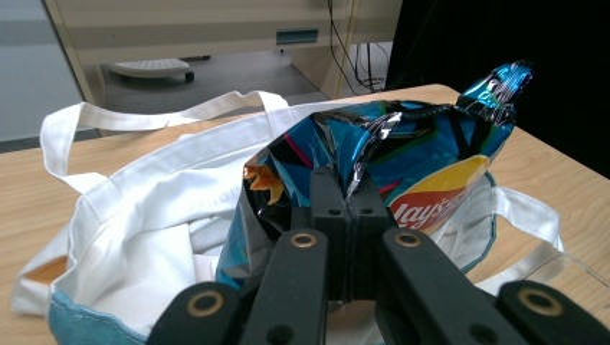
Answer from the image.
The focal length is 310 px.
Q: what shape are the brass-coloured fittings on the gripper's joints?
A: Round rings
Q: Would you say the white tote bag seen at (144, 216) sits under 5 inches away from the camera? (yes/no)
A: No.
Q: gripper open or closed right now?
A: Closed, pinching something
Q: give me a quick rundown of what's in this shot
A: A black gripper is pinching a shiny blue Lay's bag over a white cloth tote bag on a light wooden table, with a grey office area behind.
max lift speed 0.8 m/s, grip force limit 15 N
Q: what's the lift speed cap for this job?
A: 0.8 m/s
